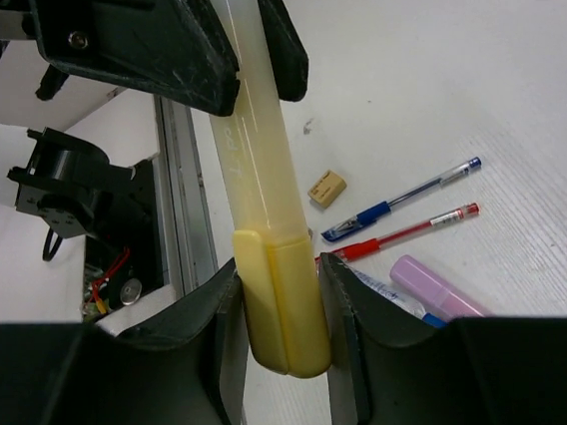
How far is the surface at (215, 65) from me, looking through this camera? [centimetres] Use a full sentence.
In this image, the depth of the surface at (215, 65) is roughly 9.0cm.

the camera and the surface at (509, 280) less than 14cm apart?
No

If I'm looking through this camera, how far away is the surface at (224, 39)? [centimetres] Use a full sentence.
The camera is separated from the surface at (224, 39) by 9.0cm.

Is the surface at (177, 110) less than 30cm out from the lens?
No

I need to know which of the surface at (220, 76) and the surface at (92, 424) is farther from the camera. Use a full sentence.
Of the pair the surface at (220, 76) and the surface at (92, 424), the one farther out is the surface at (220, 76).

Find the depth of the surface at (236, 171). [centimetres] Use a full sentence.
Seen from the camera, the surface at (236, 171) lies at a depth of 10.4cm.

